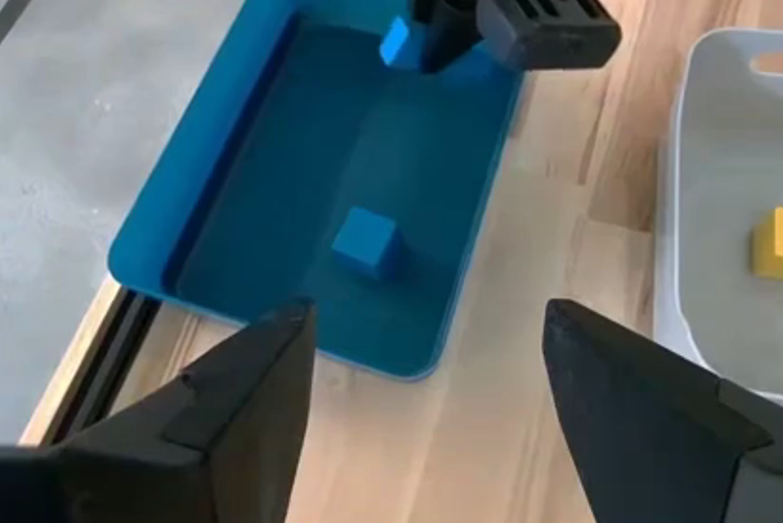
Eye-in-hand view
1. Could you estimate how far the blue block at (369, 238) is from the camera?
351 millimetres.
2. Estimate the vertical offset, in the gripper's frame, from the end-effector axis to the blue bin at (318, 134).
Down 32 millimetres.
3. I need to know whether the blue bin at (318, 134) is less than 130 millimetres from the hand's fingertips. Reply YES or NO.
NO.
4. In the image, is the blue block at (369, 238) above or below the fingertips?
Above.
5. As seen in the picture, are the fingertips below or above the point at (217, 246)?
Below.
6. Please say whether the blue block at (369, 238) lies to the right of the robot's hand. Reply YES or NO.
NO.
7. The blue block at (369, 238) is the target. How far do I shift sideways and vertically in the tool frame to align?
Left 19 millimetres; down 73 millimetres.
